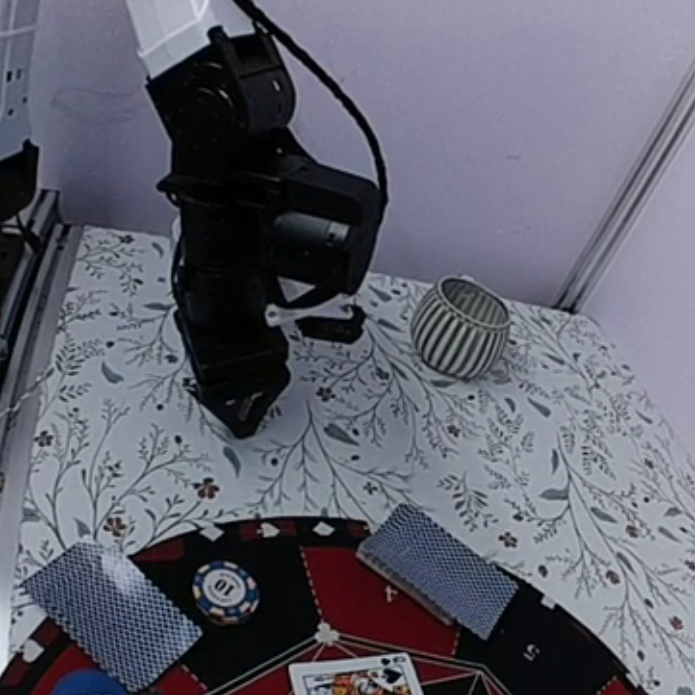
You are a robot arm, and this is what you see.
Suppose a camera move to centre the ribbed grey cup is too small. Which side of centre will the ribbed grey cup still be on, right or left?
right
To set a sponge in the opposite half of the image from the ribbed grey cup, should the robot put it in the left or right half?
left
